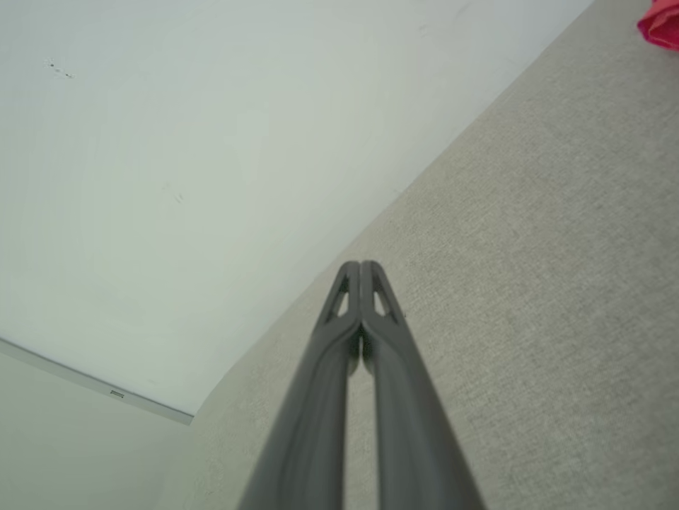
Operator: Can you tell if point <72, 410> is more than 69 cm away from the camera? Write 1 for yes and 0 for no.
Robot: 1
Operator: Straight-line distance, point <72, 410> to point <543, 178>? Use a full sentence.
Robot: The segment joining point <72, 410> and point <543, 178> has a length of 122.8 cm.
Operator: Where along the depth axis is point <459, 360>, counting from the camera? Tell me briefly.
Robot: Judging by eye, point <459, 360> is 21.7 cm from the camera.
Operator: How much is the distance from point <459, 360> to point <334, 142>? Tell me briefly.
Robot: Going straight from point <459, 360> to point <334, 142> covers 46.9 cm.
Operator: Depth reading at point <76, 56>? Use a full sentence.
Robot: Seen from the camera, point <76, 56> lies at a depth of 55.3 cm.
Operator: Please determine how far apart point <524, 352> and point <76, 56> are. Tell me briefly.
Robot: The straight-line distance between point <524, 352> and point <76, 56> is 73.9 cm.
Operator: What depth does the camera see point <543, 178> at? Use a full sentence.
Robot: In this image, the depth of point <543, 178> is roughly 23.9 cm.
Operator: Point <524, 352> or point <603, 57>, farther from camera? Use a full sentence.
Robot: Of point <524, 352> and point <603, 57>, the camera is farther from point <603, 57>.
